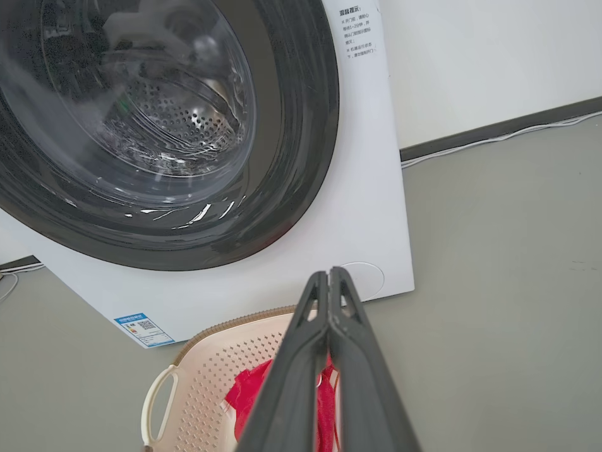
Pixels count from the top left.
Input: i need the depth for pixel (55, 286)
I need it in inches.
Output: The camera is 46.9 inches from pixel (55, 286).
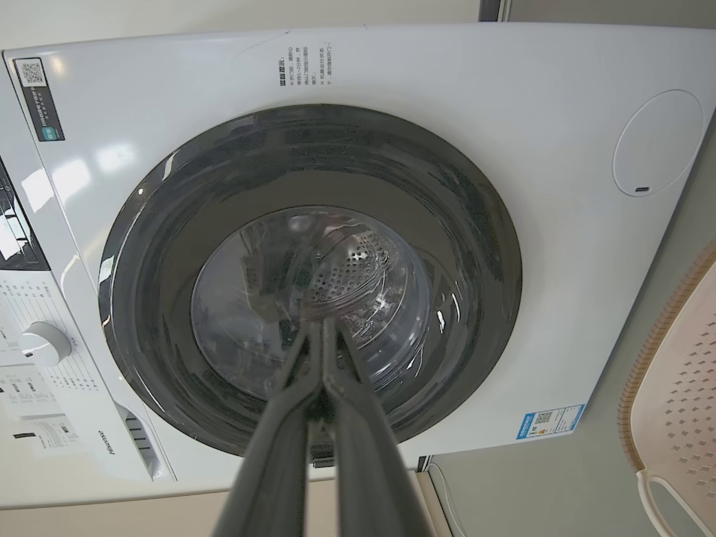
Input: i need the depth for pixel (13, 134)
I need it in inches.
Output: The camera is 13.3 inches from pixel (13, 134).
